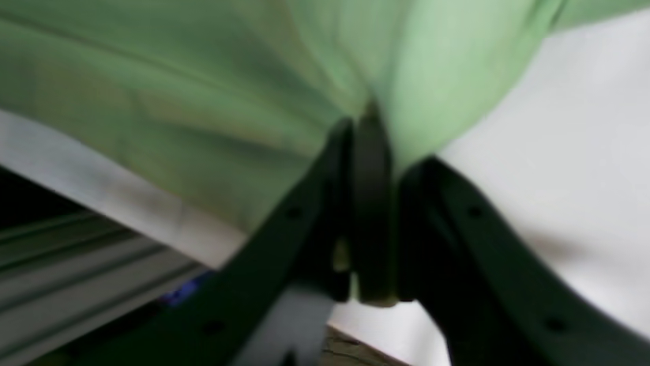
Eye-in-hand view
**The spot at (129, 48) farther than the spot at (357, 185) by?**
0.089 m

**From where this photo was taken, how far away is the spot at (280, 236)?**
0.080 m

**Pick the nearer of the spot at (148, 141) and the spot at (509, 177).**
the spot at (509, 177)

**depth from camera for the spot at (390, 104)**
0.121 m

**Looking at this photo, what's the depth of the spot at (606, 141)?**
0.138 m

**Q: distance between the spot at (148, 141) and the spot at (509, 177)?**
0.145 m

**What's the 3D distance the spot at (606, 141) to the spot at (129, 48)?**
0.183 m

